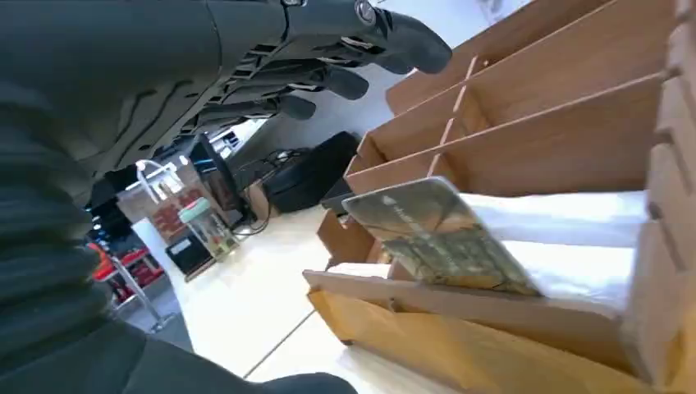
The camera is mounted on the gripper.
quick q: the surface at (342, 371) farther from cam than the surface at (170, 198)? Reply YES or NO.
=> NO
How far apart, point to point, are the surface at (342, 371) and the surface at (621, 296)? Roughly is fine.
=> It comes to 180 mm.
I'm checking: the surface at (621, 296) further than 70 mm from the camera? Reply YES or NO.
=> YES
